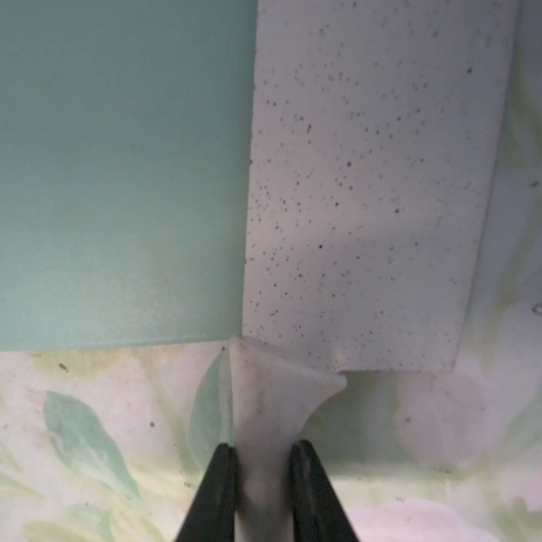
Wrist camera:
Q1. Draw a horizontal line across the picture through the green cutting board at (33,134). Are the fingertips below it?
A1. Yes.

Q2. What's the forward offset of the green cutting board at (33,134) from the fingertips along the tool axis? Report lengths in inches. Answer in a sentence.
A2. The fingertips would come level with the green cutting board at (33,134) after a forward move of 1.2 in.

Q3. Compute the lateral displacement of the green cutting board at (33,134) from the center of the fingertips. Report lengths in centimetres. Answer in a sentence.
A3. Compared with the fingertips, the green cutting board at (33,134) sits off to the side by 6.2 cm left.

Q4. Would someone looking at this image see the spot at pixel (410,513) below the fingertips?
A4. Yes.

